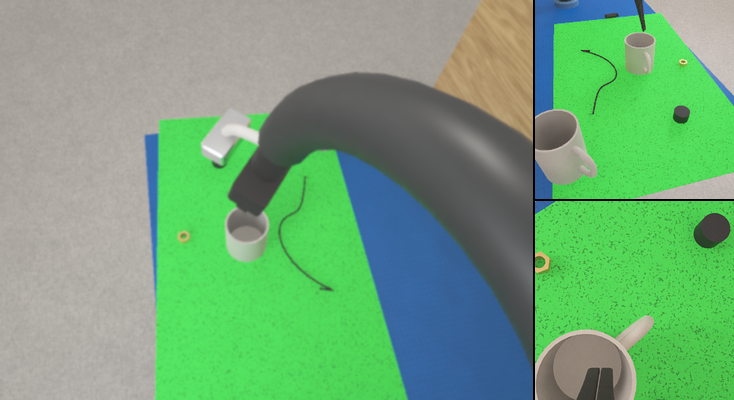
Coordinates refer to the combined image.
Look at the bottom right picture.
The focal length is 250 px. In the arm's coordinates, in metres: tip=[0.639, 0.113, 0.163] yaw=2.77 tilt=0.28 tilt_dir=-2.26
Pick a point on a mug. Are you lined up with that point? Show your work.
Mug: at (584, 355)
Going straight down, the gripper lands at: (598, 352)
Gap right in the picture ≈ -0.013 m
Gap up in the picture ≈ -0.003 m
Picture right, in the arm's axes = (cos(yaw), sin(yaw)) = (cos(2.77), sin(2.77)) = (-0.932, 0.363)
Picture up, in the arm's axes = (-sin(yaw), cos(yaw)) = (-0.363, -0.932)
Move = gap right · picture right + gap up · picture up = -0.013 · (-0.932, 0.363) + (-0.003) · (-0.363, -0.932) = (0.013, -0.002) m
Target = tip + move = (0.639, 0.113) + (0.013, -0.002) = (0.652, 0.111) m
Length of the move = √(0.013² + (-0.002)²) = 0.013 m
Lined up (within 0.02 m)? 0.013 < 0.02, so yes
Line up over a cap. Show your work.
Cap: at (712, 230)
Going straight down, the gripper lands at: (598, 352)
Gap right in the picture ≈ 0.117 m
Gap up in the picture ≈ 0.125 m
Picture right, in the arm's axes = (cos(yaw), sin(yaw)) = (cos(2.77), sin(2.77)) = (-0.932, 0.363)
Picture up, in the arm's axes = (-sin(yaw), cos(yaw)) = (-0.363, -0.932)
Move = gap right · picture right + gap up · picture up = 0.117 · (-0.932, 0.363) + 0.125 · (-0.363, -0.932) = (-0.154, -0.074) m
Target = tip + move = (0.639, 0.113) + (-0.154, -0.074) = (0.485, 0.039) m
Length of the move = √((-0.154)² + (-0.074)²) = 0.171 m
Lined up already (within 0.02 m)? 0.171 ≥ 0.02, so no
